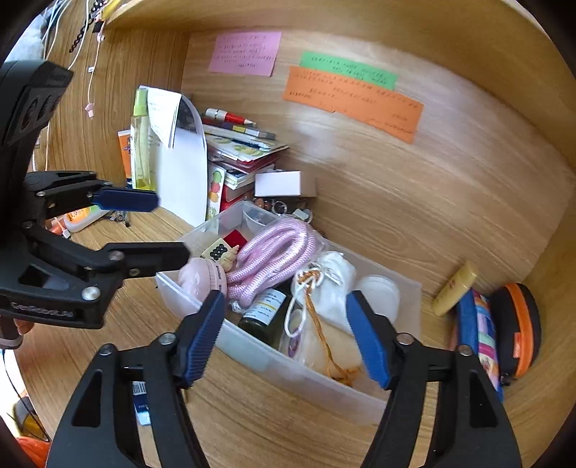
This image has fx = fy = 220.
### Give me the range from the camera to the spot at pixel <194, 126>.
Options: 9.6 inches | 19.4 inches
9.6 inches

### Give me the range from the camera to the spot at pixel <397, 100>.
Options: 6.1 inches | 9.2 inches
9.2 inches

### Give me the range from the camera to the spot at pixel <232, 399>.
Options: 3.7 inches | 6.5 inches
6.5 inches

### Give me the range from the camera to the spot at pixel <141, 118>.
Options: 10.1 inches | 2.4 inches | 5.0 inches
10.1 inches

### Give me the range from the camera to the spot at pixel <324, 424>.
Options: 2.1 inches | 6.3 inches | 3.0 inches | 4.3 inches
6.3 inches

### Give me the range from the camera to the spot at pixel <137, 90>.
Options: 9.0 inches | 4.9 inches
9.0 inches

